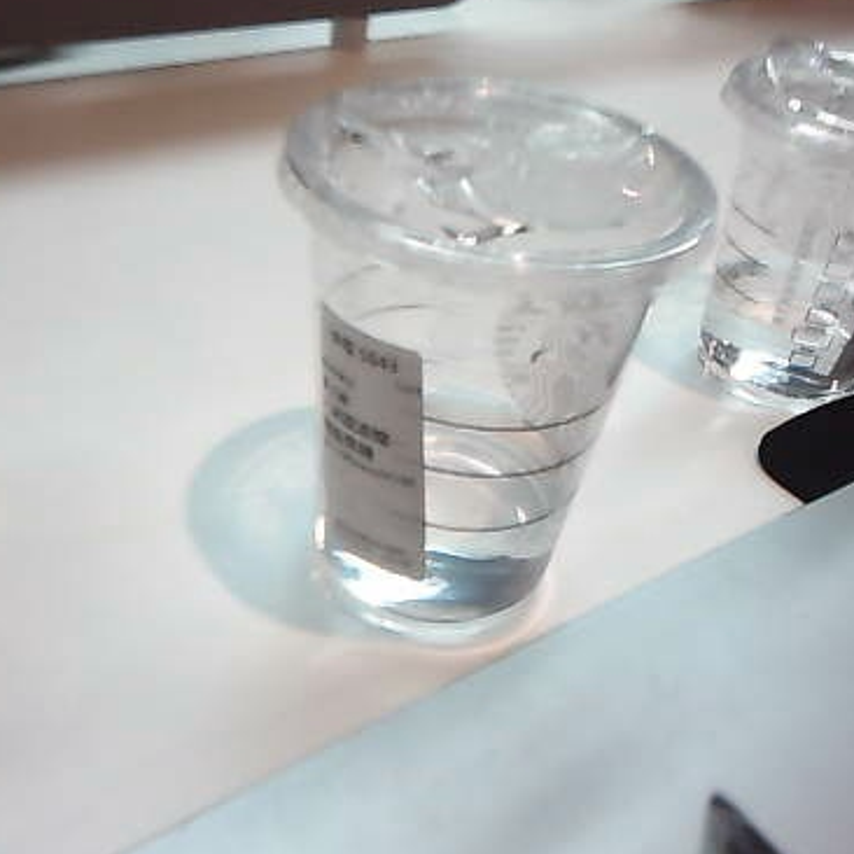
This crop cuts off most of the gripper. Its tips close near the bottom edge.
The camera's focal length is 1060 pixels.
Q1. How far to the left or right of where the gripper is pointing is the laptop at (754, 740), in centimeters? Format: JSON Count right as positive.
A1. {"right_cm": 8.7}

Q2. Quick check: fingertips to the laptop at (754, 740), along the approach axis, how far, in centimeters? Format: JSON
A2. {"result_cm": 10.9}

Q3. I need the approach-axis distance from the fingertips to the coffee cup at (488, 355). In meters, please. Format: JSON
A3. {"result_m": 0.130}

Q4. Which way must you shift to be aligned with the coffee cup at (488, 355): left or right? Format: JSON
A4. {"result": "right"}

